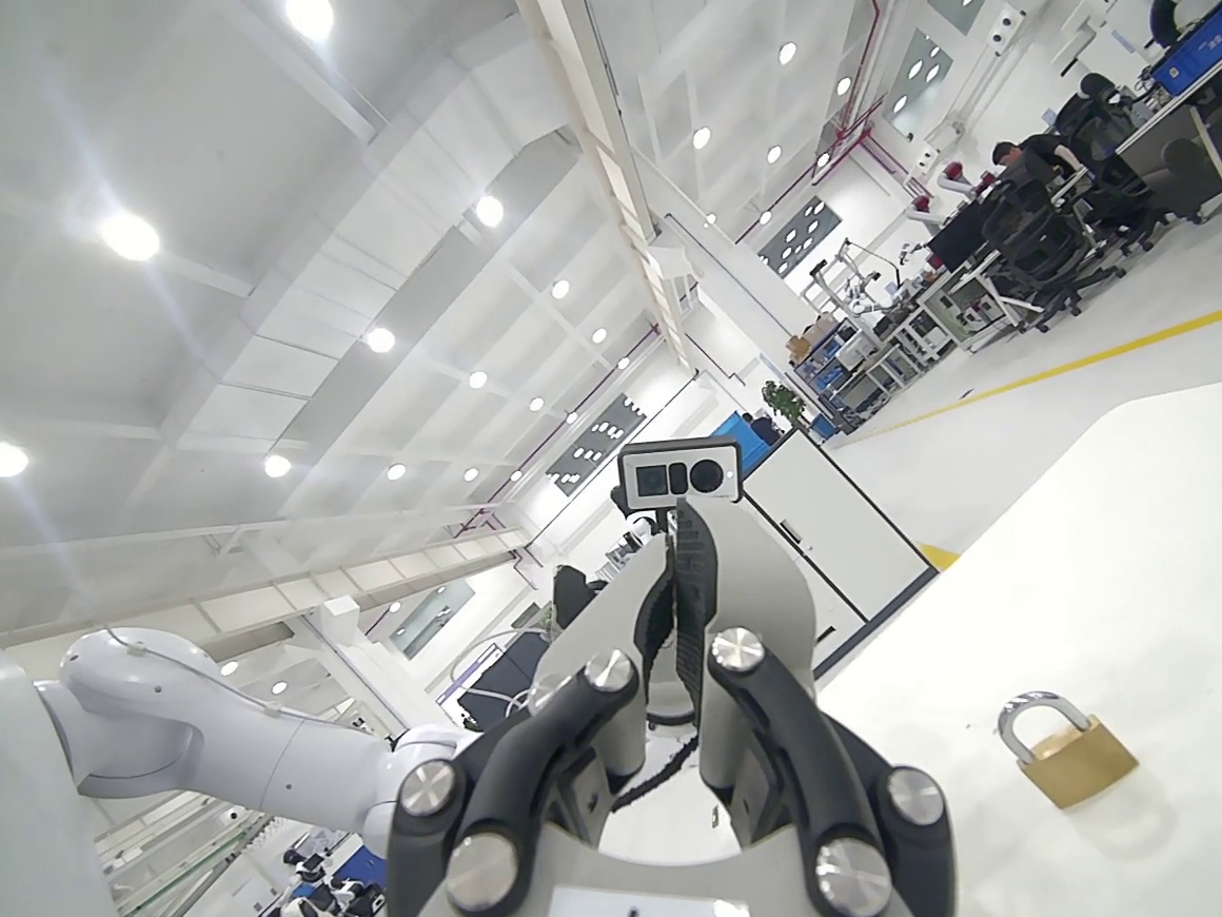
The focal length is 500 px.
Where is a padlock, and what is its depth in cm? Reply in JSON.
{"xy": [1082, 759], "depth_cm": 24.2}
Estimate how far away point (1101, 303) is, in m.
3.22
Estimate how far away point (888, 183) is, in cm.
595.4
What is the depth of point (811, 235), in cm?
625.4
